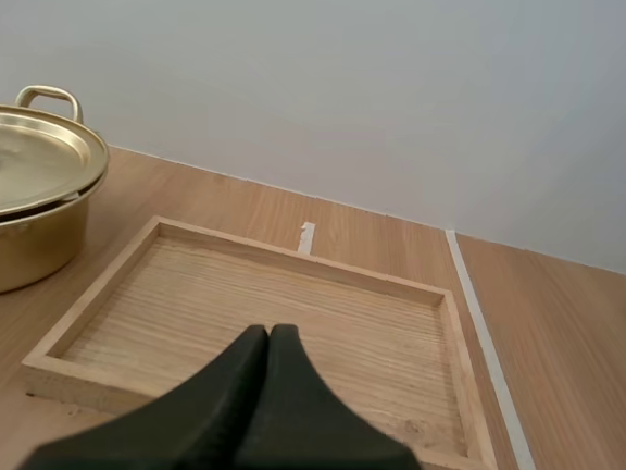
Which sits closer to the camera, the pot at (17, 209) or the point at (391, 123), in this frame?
the pot at (17, 209)
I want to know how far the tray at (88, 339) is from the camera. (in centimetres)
roughly 25.9cm
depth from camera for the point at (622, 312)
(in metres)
roughly 0.436m
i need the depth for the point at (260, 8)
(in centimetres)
roughly 39.7cm
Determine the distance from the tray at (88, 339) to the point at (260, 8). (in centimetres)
roughly 32.5cm
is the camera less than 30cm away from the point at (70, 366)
yes
